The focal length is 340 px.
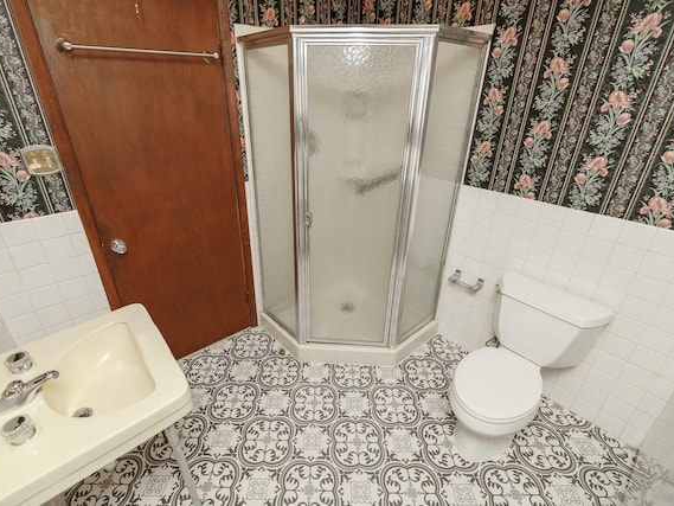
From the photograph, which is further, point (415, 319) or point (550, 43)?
point (415, 319)

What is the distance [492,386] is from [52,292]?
1913mm

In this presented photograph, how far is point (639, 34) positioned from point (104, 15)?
1980 mm

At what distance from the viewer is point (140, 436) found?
0.92m

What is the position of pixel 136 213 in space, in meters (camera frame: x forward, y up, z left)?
(1.57, 0.19, 0.95)

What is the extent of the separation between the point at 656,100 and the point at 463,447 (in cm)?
157

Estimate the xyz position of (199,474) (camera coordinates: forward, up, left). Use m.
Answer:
(1.44, -0.96, 0.60)

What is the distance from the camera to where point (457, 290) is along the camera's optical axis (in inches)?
83.2

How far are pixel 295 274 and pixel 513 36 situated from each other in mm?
1537

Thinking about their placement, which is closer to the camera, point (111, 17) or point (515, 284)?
point (111, 17)

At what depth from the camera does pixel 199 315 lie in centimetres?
200

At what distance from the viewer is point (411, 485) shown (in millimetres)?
1433

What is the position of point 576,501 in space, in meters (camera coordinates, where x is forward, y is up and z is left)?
(1.40, -1.01, -0.96)

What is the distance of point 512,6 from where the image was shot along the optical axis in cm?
152

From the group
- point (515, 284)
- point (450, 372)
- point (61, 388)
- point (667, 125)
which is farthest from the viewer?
point (450, 372)

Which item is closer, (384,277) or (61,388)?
(61,388)

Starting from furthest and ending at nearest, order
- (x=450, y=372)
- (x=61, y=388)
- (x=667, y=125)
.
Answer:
(x=450, y=372)
(x=667, y=125)
(x=61, y=388)

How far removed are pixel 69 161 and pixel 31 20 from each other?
1.57 ft

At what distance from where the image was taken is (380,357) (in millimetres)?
2006

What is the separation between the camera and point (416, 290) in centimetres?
204

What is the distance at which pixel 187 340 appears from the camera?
6.59ft

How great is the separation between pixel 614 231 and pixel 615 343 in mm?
504

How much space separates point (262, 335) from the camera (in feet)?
7.36
